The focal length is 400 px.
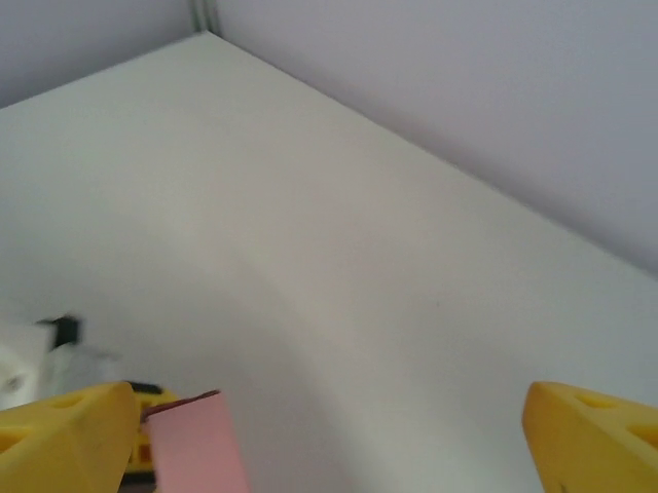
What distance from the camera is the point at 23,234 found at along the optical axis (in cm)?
40.2

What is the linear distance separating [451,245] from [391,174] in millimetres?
121

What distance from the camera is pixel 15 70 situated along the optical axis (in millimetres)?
559

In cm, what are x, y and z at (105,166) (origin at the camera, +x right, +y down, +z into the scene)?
(-26.6, -9.4, 47.1)

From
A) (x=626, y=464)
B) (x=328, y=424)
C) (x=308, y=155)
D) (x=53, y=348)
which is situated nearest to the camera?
(x=626, y=464)

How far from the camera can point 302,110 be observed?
0.56 metres

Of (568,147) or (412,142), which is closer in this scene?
(568,147)

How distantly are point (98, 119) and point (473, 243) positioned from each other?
49.9 centimetres

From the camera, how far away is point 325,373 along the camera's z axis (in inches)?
12.85

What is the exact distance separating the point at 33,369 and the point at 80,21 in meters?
0.63

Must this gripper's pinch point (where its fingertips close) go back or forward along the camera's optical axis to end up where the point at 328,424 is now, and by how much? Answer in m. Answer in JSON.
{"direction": "forward", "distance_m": 0.208}

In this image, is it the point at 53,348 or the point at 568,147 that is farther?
the point at 568,147

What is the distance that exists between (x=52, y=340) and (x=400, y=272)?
295mm

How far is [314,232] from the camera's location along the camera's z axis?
16.52 inches

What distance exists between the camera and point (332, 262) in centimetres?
39.6

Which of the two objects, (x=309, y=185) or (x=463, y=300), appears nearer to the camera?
(x=463, y=300)

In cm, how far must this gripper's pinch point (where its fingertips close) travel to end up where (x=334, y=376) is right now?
24.2

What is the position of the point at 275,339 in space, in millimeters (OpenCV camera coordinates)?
(-48, 80, 343)

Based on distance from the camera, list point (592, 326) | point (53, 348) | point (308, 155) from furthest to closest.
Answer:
point (308, 155), point (592, 326), point (53, 348)

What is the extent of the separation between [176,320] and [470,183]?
1.166 ft

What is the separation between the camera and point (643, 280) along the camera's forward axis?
0.40m

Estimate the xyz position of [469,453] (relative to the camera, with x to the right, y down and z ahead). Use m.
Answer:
(0.102, 0.152, 0.292)

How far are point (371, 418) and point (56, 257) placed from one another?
33.2 cm

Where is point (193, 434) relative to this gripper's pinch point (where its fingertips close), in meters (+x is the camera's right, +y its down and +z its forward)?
(-0.067, 0.056, 0.099)

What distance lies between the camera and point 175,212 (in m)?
0.43

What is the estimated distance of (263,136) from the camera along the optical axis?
51.8 cm

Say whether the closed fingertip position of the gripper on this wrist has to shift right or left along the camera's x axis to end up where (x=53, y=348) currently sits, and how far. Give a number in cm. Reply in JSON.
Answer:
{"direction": "left", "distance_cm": 10.9}
